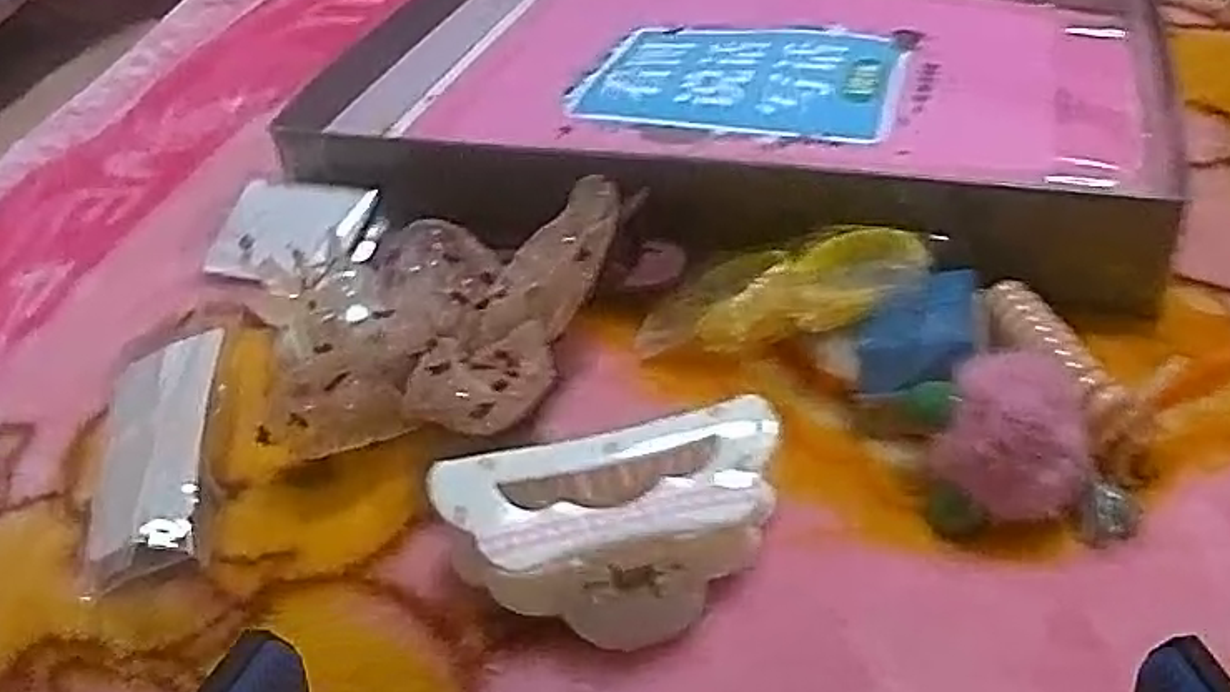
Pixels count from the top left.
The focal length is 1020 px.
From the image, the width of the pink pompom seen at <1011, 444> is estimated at 1.4 inches.
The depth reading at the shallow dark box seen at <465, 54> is 17.5 inches.
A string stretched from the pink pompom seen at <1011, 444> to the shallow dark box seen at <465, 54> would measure 13.1 inches.
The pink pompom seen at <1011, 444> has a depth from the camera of 8.4 inches.
